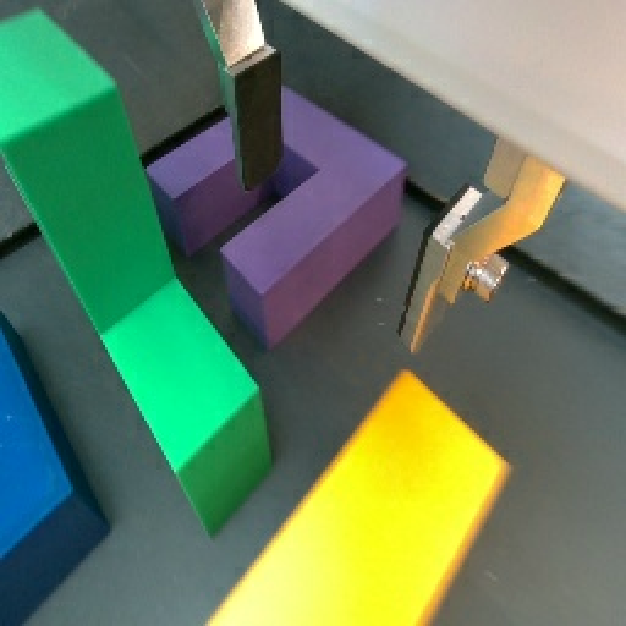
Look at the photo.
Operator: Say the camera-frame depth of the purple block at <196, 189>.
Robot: About 0.199 m.
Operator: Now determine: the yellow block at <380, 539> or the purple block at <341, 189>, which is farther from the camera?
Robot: That would be the purple block.
